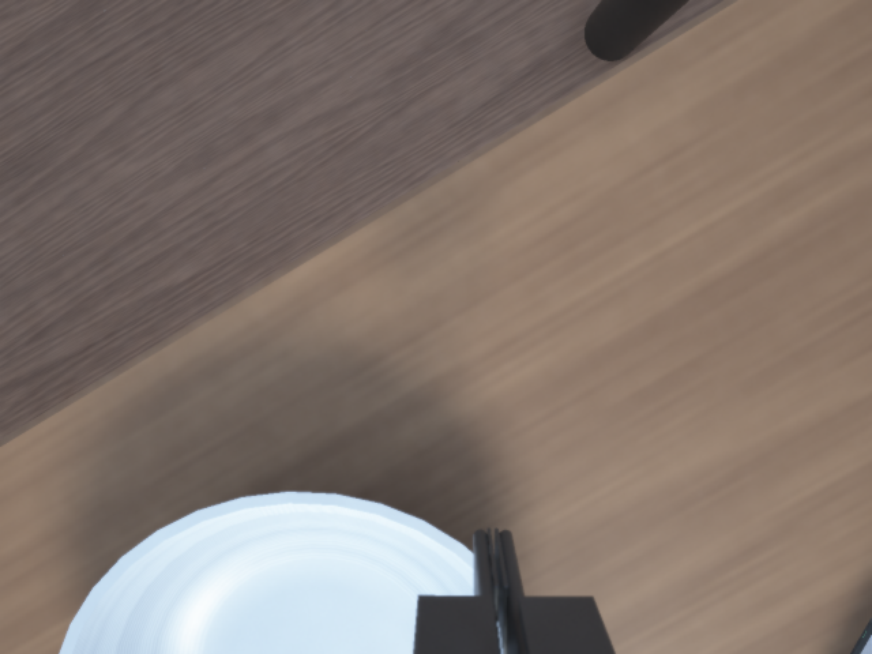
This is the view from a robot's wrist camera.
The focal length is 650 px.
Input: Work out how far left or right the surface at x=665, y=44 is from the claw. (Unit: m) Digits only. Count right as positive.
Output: 0.05
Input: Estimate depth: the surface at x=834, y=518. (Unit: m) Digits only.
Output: 0.19
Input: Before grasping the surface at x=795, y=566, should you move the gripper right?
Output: yes
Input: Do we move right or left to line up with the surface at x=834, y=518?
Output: right
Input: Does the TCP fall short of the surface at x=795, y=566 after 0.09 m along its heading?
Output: no
